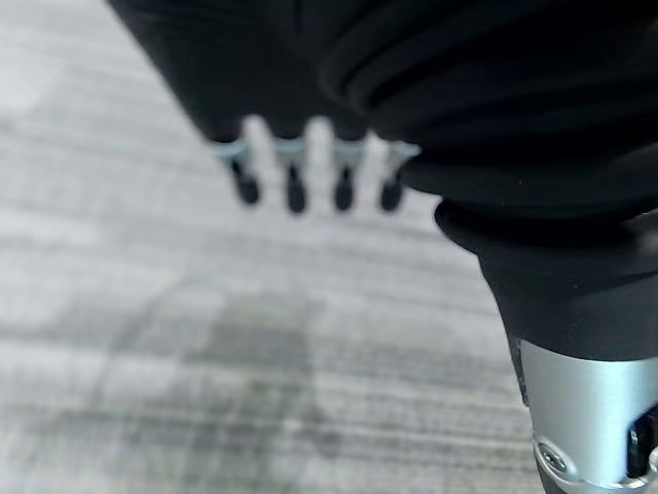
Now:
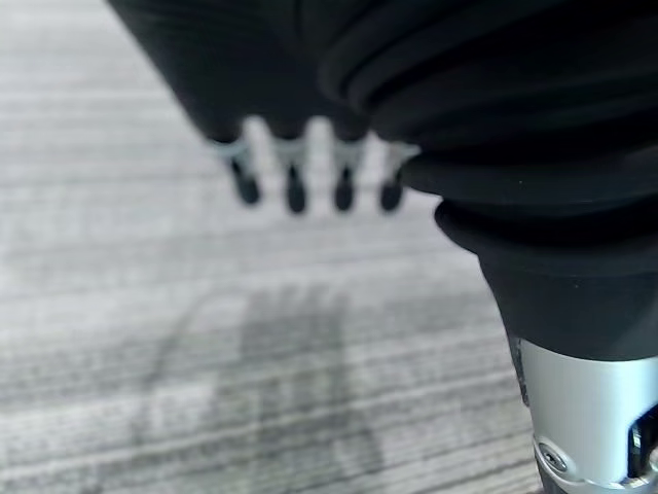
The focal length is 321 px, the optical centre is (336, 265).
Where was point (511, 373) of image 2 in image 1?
[508, 444]
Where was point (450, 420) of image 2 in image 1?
[443, 471]
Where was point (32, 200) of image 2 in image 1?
[129, 169]
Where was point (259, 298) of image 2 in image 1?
[301, 311]
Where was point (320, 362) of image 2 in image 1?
[340, 385]
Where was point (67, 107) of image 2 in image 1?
hidden
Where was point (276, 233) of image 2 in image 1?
[328, 255]
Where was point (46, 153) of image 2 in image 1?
[149, 130]
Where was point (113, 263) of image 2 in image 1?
[186, 246]
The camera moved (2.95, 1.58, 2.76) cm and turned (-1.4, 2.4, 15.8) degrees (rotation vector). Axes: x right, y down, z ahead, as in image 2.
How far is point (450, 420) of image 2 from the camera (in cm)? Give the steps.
Match in image 1: (443, 471)
Lens distortion: small
Without the rotation = (443, 471) rotated by (1.4, -2.4, -15.8) degrees = (476, 423)
Parallax in x = 476 - 450 = 26 px
Pixels from centre = 476 - 336 = 140 px
Depth = (focal length * move right - pixels from centre * move ahead) / parallax = (321 * 2.95 - 140 * 2.76) / 26 = (946.95 - 386.4) / 26 = 560.55 / 26 = 21.6 cm
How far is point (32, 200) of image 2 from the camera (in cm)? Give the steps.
Match in image 1: (129, 169)
Lens distortion: small
Without the rotation = (129, 169) rotated by (1.4, -2.4, -15.8) degrees = (88, 222)
Parallax in x = 88 - 32 = 56 px
Pixels from centre = 88 - 336 = -248 px
Depth = (focal length * move right - pixels from centre * move ahead) / parallax = (321 * 2.95 - (-248) * 2.76) / 56 = (946.95 - (-684.48)) / 56 = 1631.43 / 56 = 29.1 cm
